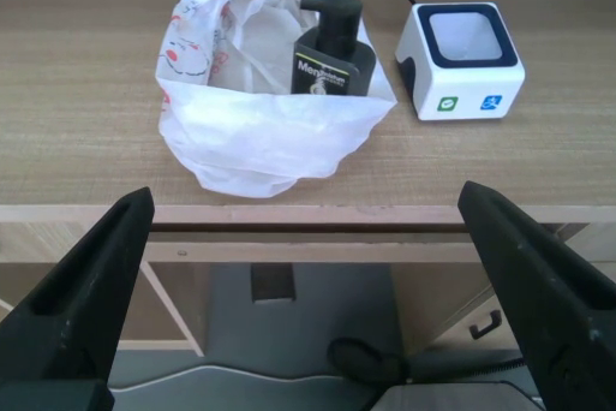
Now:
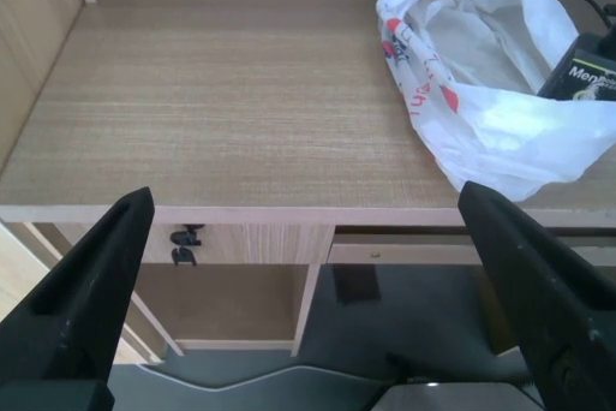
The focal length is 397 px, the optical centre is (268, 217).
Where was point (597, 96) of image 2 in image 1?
[325, 90]
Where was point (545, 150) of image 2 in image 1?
[260, 145]
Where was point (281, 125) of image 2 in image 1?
[59, 124]
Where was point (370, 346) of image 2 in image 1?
[278, 344]
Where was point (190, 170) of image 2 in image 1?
out of view
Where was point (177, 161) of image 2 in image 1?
out of view
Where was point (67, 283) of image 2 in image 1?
on the gripper
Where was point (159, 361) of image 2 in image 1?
hidden
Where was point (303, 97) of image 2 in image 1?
[92, 96]
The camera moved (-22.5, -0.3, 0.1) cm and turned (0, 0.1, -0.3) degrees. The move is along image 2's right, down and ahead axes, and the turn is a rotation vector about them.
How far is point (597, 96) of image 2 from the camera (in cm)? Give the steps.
In image 1: (325, 90)
Lens distortion: small
With the camera's turn undone = (325, 90) rotated by (0, -0.1, 0.3) degrees = (325, 90)
Disparity in x = 325 - 597 = -272 px
Pixels from centre = 325 - 268 = 57 px
Depth = (focal length * move right - pixels from centre * move ahead) / disparity = (397 * (-22.5) - 57 * 0.1) / (-272) = (-8932.5 - 5.7) / (-272) = -8938.2 / (-272) = 32.9 cm
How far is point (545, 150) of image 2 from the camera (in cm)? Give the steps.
In image 1: (260, 145)
Lens distortion: small
With the camera's turn undone = (260, 145) rotated by (0, -0.1, 0.3) degrees = (260, 145)
Disparity in x = 260 - 545 = -285 px
Pixels from centre = 260 - 268 = -8 px
Depth = (focal length * move right - pixels from centre * move ahead) / disparity = (397 * (-22.5) - (-8) * 0.1) / (-285) = (-8932.5 - (-0.8)) / (-285) = -8931.7 / (-285) = 31.3 cm
